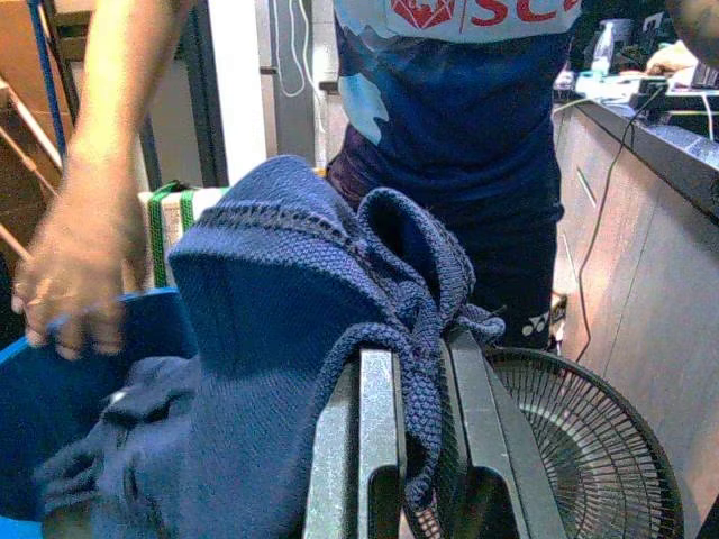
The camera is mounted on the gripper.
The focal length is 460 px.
[request] Compute the depth difference, pixel column 443, row 145 minus pixel column 235, row 361. Use millimeters. No need to be exact.
[reply] 441 mm, approximately.
[request] In terms of distance from the camera, by what margin does pixel column 134, row 249 exceed pixel column 374, row 491 in millimeters? No need to be exact.
[reply] Looks like 303 mm.
[request] Let me check the distance from pixel column 461, row 184 to pixel column 134, row 249. Use millimeters. No need to be exact.
[reply] Around 392 mm, point to point.
[request] How far into the scene is pixel column 52, row 319, counting from the camera in millimeters? No need to be exact.
[reply] Approximately 353 mm.
[request] What is the Euclidean distance between pixel column 443, row 145 and pixel column 52, row 319 in millimeters? No need to be exact.
[reply] ~442 mm
[request] Estimate the distance from the camera to pixel column 461, row 184. Use millimeters. No need to be exact.
[reply] Roughly 584 mm.
[request] depth of pixel column 315, row 313
Use millimeters. No need to be exact.
[reply] Estimated at 93 mm.
